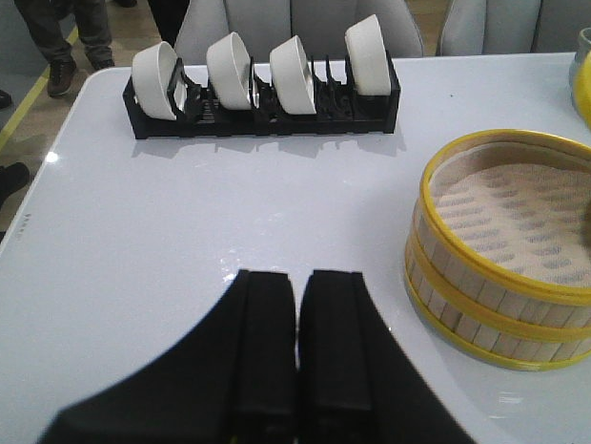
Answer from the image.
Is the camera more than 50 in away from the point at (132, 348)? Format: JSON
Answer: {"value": false}
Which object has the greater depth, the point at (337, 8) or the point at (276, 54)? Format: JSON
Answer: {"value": "point at (337, 8)"}
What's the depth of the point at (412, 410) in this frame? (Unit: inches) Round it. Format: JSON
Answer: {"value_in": 3}
